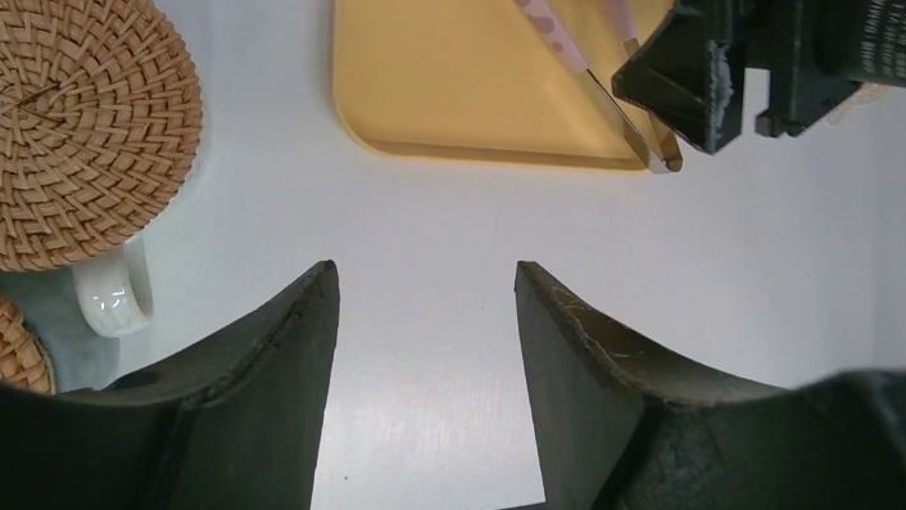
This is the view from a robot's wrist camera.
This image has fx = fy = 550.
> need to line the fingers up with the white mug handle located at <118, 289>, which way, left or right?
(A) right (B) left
(B)
